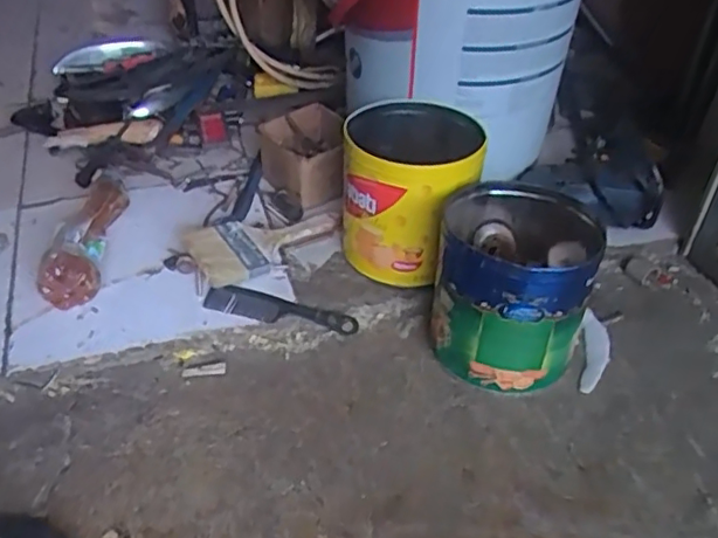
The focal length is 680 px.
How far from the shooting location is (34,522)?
535 mm

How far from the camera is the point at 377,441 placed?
0.605m

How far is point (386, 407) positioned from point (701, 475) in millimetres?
281

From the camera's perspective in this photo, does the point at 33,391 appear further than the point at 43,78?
No

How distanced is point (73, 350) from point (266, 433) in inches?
8.71

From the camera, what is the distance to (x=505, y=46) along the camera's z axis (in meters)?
0.713

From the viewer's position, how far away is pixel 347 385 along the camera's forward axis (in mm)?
651

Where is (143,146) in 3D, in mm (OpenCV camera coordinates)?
(-287, -163, 901)

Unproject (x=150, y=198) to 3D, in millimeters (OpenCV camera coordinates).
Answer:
(-263, -89, 854)

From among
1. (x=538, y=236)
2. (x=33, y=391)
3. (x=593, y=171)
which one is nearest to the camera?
(x=33, y=391)

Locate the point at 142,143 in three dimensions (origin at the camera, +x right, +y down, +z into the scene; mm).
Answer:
(-289, -168, 903)

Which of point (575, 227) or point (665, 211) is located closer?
point (575, 227)

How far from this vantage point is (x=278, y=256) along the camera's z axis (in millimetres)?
764

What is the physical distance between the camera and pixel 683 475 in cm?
59.1

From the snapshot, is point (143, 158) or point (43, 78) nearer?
point (143, 158)

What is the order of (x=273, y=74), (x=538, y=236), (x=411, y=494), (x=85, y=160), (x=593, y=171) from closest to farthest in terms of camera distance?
(x=411, y=494) → (x=538, y=236) → (x=593, y=171) → (x=85, y=160) → (x=273, y=74)

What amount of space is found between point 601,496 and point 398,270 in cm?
29.7

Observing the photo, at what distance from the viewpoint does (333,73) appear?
0.978 metres

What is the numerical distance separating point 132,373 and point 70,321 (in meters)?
0.099

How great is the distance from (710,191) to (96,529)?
0.754 metres

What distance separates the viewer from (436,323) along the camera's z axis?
2.206 ft

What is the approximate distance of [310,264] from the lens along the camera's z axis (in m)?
0.773

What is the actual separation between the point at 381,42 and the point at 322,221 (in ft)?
0.709
